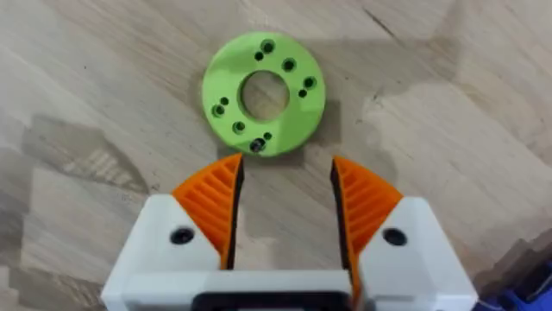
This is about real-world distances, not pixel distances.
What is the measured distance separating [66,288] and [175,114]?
19.5 cm

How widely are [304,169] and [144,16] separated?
167mm

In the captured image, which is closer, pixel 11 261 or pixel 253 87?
pixel 253 87

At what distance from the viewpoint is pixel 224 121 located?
9.04 inches

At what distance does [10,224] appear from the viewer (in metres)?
0.273

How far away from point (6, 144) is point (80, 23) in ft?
0.387

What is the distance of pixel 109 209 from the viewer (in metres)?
0.268

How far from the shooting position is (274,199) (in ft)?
0.868

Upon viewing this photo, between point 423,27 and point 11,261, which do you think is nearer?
point 423,27

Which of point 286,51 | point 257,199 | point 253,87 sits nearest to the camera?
point 286,51

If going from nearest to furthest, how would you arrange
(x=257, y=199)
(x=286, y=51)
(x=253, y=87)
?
(x=286, y=51) → (x=253, y=87) → (x=257, y=199)

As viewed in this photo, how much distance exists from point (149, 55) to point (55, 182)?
13.5 centimetres

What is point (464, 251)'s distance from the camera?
0.278 metres

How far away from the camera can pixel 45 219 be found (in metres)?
0.271

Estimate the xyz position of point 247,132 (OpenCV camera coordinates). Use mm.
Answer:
(-24, -14, 232)

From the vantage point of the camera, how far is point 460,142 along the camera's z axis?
25.3 cm

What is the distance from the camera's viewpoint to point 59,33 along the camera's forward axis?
23.4 cm

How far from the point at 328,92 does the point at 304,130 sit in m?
0.038

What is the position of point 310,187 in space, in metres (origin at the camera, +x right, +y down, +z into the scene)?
(0.026, 0.030, 0.262)

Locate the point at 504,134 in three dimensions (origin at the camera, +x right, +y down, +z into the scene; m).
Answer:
(0.179, -0.013, 0.252)

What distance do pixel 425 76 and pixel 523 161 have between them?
0.366 ft

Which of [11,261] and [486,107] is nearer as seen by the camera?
[486,107]

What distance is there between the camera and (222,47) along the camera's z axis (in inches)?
8.61
